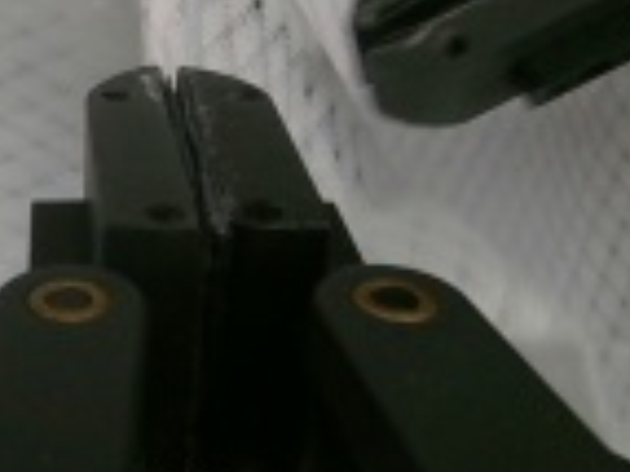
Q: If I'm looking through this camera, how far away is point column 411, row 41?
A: ~135 mm
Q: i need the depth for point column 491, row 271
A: ~220 mm
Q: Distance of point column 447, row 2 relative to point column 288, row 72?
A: ~28 mm
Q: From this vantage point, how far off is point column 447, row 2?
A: ~137 mm
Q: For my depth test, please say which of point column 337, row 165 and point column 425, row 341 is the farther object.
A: point column 337, row 165
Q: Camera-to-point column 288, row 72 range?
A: ~154 mm
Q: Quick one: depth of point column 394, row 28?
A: ~138 mm
